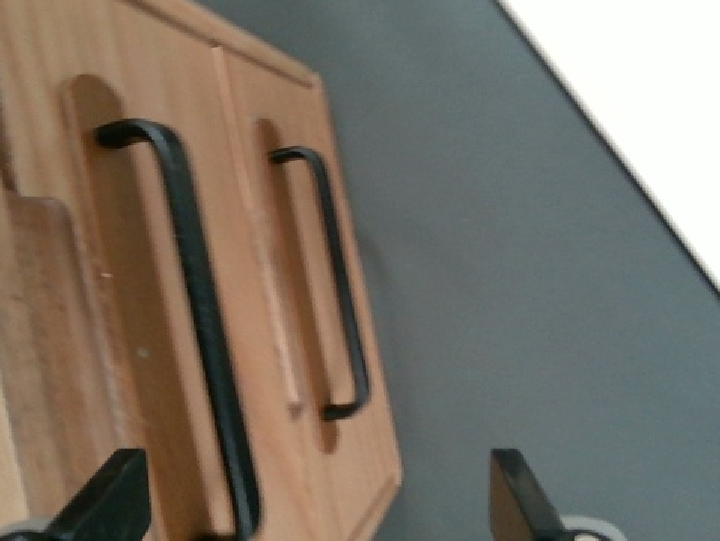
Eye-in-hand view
How far back from the lens is the point at 161,94 in meters?

0.263 metres

How far is the point at 152,276 from where the picture was taken in meters?

0.231 metres

Which is further off, the point at 128,247 or the point at 387,247?

the point at 387,247

Please determine how far apart the point at 547,388 and the point at 161,94 are. In meters, please.

0.343 metres

How far from the camera would you say the point at 547,388 is in meters?

0.447 metres

Say whether the point at 274,341 is located less than 0.15 metres from the camera that shot this.

no

Tell me how far into the scene the point at 359,526 sits, measured from the camera. In meters, please.

0.383 metres

